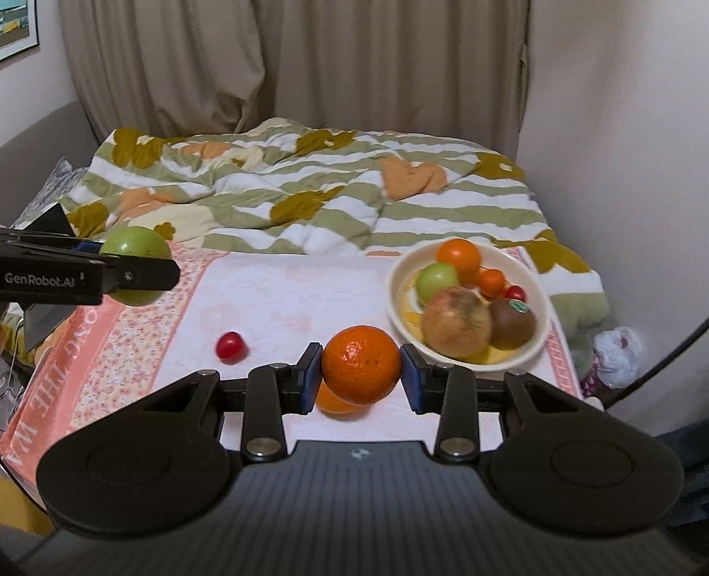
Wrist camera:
What distance is the cream oval bowl at <539, 341> from the camera at?
The cream oval bowl at <539, 341> sits about 0.309 metres away.

What's the distance to the cherry tomato at <231, 347> from the camera position?
0.326 metres.

How far back from the lens is the rumpled striped floral quilt at <310, 195>?
Looks like 0.905 metres.

What's farther from the viewpoint: point <218, 233> or point <393, 88>?
The more distant is point <393, 88>.

Where along the depth axis is point <352, 149>, counting from the camera?
Close to 1.130 metres.

What's the depth of point <246, 213> in this frame?
It's about 0.836 metres away.

